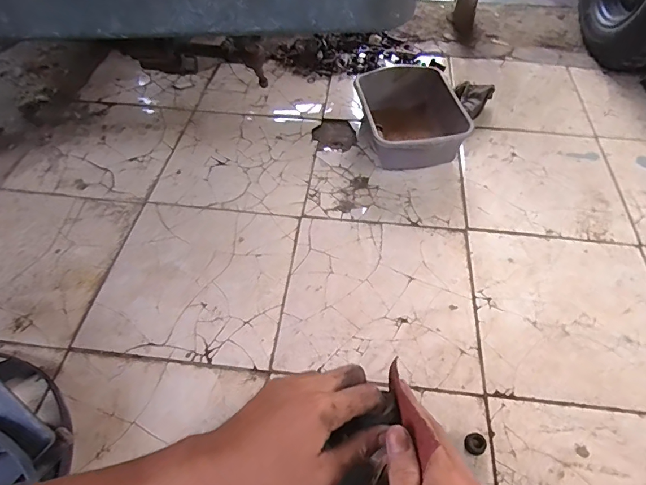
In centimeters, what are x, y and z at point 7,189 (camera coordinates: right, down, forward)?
(-77.9, -13.0, 105.2)

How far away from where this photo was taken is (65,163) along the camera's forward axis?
112.7 cm

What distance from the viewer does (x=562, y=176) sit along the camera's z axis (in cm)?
114.2

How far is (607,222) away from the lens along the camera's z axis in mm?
1040

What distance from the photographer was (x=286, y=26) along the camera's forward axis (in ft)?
2.025

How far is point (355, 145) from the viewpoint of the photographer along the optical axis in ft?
4.102

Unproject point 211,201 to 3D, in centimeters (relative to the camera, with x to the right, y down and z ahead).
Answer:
(-28.5, -10.4, 108.9)

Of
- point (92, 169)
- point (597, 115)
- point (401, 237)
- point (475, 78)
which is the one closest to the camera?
point (401, 237)

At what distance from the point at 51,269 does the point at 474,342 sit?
0.911 meters

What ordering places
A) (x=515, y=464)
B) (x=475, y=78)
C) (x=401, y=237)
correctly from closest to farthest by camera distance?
(x=515, y=464) < (x=401, y=237) < (x=475, y=78)

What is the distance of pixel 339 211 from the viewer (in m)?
1.082

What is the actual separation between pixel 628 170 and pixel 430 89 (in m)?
0.583

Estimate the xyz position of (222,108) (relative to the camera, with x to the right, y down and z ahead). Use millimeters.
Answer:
(-319, -424, 1356)

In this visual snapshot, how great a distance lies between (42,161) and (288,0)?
35.02 inches

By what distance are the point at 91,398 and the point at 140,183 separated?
569 mm

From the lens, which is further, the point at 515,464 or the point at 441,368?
the point at 441,368

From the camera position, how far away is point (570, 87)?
1391mm

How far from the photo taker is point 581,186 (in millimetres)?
1110

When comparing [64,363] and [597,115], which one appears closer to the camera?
[64,363]

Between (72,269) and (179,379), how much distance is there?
1.192 ft

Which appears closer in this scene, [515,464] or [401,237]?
[515,464]

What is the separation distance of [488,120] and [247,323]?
95.1cm

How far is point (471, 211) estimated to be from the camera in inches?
41.88
